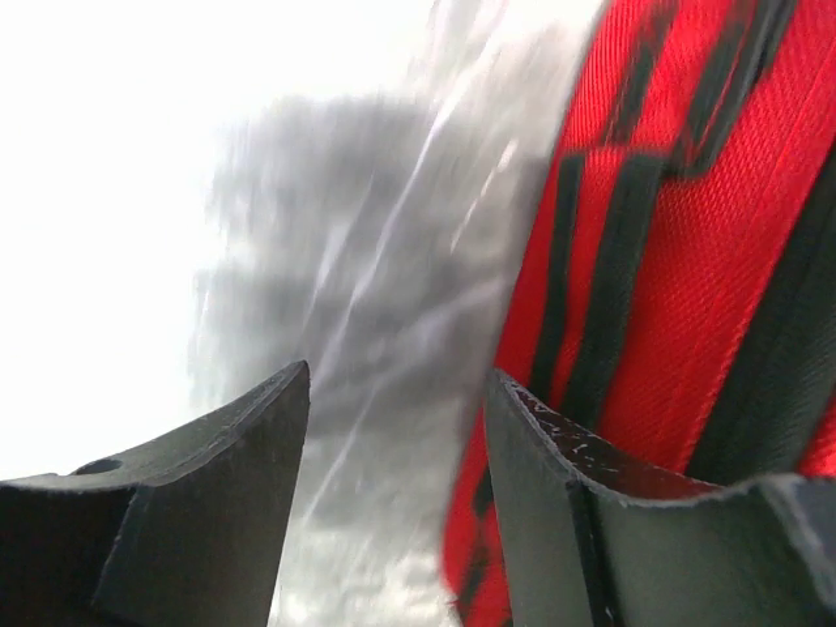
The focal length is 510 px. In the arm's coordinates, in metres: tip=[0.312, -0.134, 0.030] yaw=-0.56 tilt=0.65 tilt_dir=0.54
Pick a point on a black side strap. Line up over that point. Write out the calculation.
Black side strap: pixel (790, 366)
Spot straight below the gripper: (380, 355)
Offset right in the picture ≈ 0.061 m
Offset up in the picture ≈ 0.024 m (as if seen from straight overhead; perspective puts the point's pixel below the landing spot)
Picture right, in the arm's axes = (cos(yaw), sin(yaw)) = (cos(-0.56), sin(-0.56)) = (0.847, -0.531)
Picture up, in the arm's axes = (-sin(yaw), cos(yaw)) = (0.531, 0.847)
Move = offset right * picture right + offset up * picture up = 0.061 * (0.847, -0.531) + 0.024 * (0.531, 0.847) = (0.064, -0.012) m
Goal = tip + move = (0.312, -0.134) + (0.064, -0.012) = (0.376, -0.146) m
Length of the move = sqrt(0.064^2 + (-0.012)^2) = 0.065 m
Lined up before the move (within 0.02 m)? 0.065 >= 0.02, so no
